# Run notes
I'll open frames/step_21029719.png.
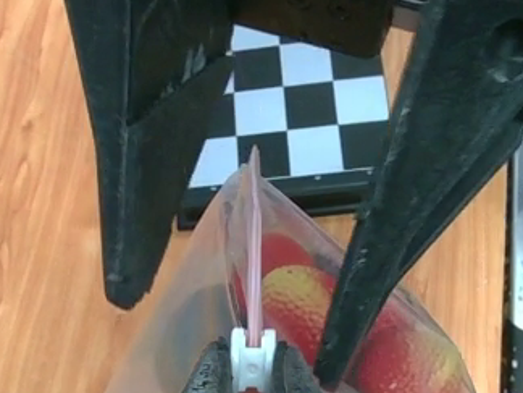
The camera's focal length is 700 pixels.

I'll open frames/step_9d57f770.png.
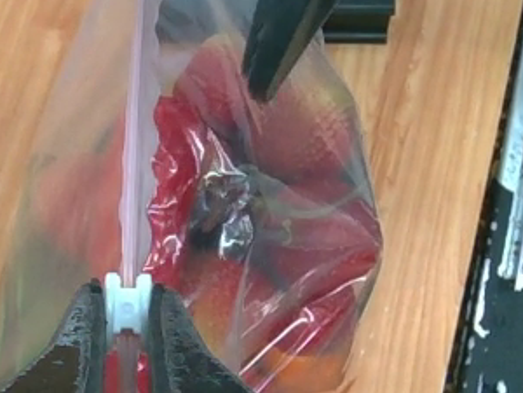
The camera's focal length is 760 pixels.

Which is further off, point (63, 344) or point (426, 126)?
point (426, 126)
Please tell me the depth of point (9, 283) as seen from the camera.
about 45.6cm
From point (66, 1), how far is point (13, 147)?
about 11.4cm
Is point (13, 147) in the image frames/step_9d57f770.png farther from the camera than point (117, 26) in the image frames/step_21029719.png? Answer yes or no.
yes
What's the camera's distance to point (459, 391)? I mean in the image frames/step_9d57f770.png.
about 44.8cm
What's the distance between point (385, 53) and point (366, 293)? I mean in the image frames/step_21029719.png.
about 44.8cm
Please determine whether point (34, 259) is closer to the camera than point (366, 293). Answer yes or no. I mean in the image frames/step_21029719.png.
no
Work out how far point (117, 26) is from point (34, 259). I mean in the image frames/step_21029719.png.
about 41.8cm
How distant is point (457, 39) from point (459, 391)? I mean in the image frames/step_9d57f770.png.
about 21.8cm
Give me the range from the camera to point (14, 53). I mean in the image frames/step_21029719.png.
about 59.7cm
